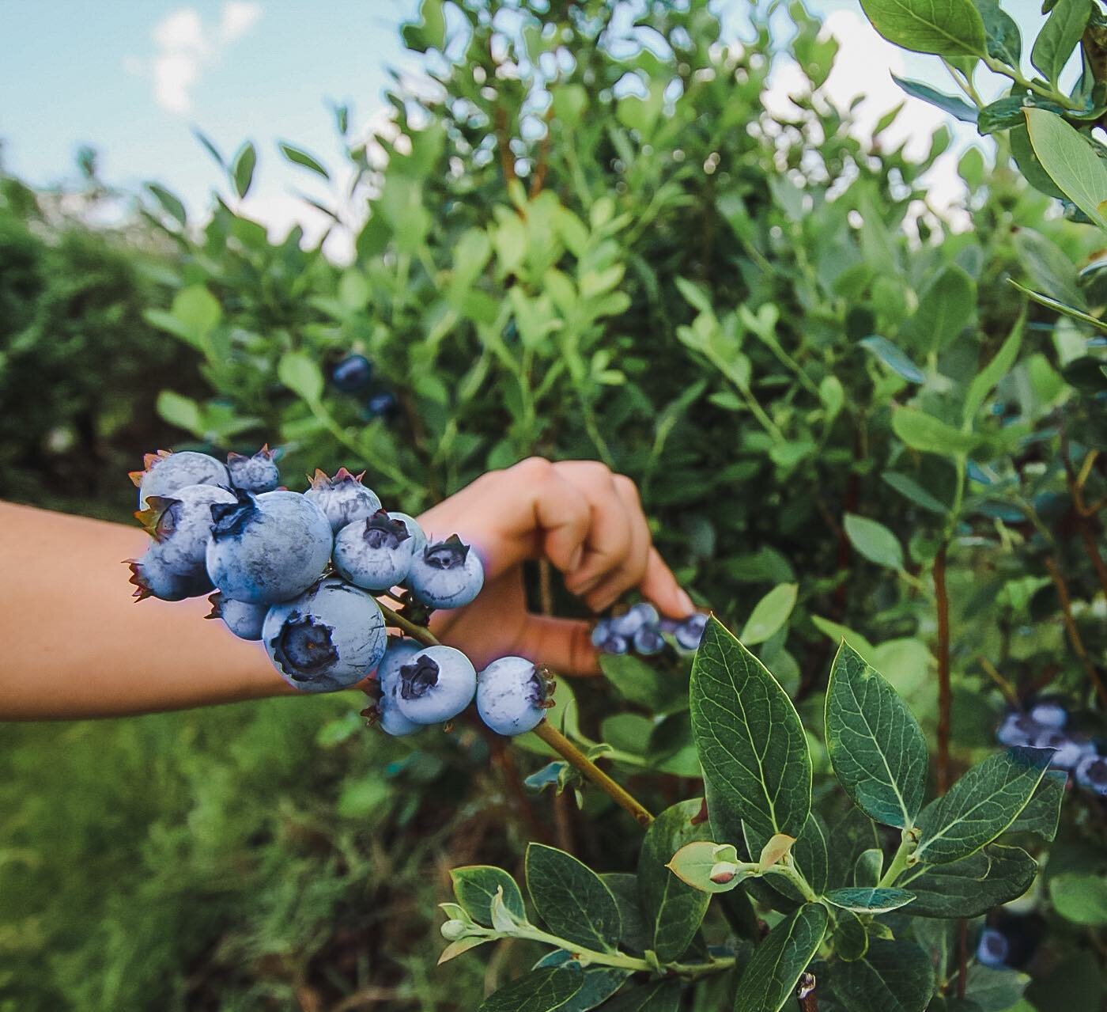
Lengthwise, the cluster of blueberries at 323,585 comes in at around 6.3 cm.
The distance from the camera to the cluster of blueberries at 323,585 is 14.2 cm.
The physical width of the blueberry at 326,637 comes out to 1.6 cm.
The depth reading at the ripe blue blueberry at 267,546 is 13.2 cm.
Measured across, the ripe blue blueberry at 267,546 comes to 1.6 cm.
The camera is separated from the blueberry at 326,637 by 13.8 cm.
